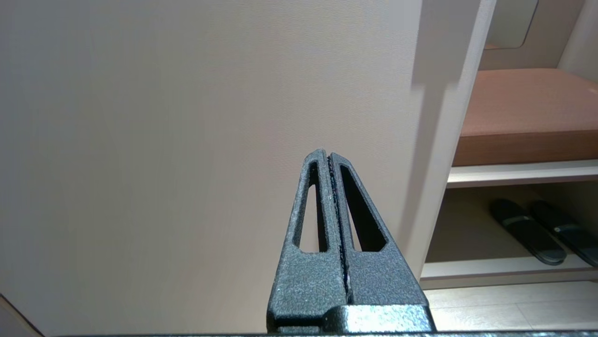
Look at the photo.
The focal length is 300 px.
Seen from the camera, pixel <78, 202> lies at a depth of 0.544 m.
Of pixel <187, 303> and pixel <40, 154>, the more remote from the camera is pixel <187, 303>.
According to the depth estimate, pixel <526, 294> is 0.912 m from the camera.
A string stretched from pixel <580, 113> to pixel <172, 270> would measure 1.042 m.
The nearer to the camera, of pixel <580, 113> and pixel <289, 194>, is pixel <289, 194>.
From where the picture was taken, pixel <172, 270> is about 0.662 m away.
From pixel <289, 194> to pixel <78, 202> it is 0.382 m.
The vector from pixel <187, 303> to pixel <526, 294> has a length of 0.977 m.
